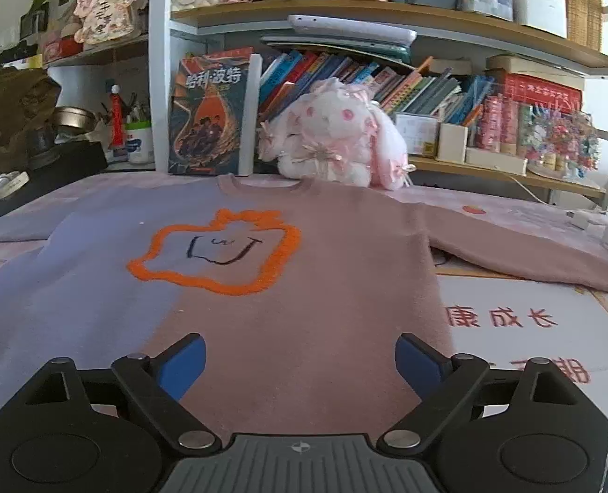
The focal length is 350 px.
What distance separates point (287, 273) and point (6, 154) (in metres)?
0.659

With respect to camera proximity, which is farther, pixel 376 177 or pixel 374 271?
pixel 376 177

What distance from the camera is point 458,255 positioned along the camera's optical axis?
318mm

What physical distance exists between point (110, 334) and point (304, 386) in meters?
0.126

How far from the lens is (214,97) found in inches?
22.43

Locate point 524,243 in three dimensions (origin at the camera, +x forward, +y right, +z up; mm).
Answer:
(356, 262, 5)

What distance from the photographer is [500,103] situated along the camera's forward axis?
569 millimetres

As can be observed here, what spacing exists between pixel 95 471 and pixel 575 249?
18.84 inches

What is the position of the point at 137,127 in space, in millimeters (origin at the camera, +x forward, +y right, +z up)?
(700, -377, 272)

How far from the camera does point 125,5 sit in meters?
0.536

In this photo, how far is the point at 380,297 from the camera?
0.791ft

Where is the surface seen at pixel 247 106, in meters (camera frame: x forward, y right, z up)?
(0.563, -0.096, 0.241)

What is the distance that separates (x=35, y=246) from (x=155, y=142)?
0.375 metres

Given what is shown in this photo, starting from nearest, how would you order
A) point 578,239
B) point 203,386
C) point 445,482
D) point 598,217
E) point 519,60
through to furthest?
point 445,482 < point 203,386 < point 578,239 < point 598,217 < point 519,60

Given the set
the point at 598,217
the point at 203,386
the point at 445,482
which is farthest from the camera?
the point at 598,217

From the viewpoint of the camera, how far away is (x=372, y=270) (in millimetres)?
278

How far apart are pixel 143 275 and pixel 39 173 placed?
511 millimetres

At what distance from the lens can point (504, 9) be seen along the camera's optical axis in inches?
17.01

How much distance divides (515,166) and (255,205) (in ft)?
1.611

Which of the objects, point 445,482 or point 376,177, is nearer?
point 445,482

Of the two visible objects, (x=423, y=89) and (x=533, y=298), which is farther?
(x=423, y=89)

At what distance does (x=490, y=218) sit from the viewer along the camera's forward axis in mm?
447

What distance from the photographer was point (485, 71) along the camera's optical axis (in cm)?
65.5
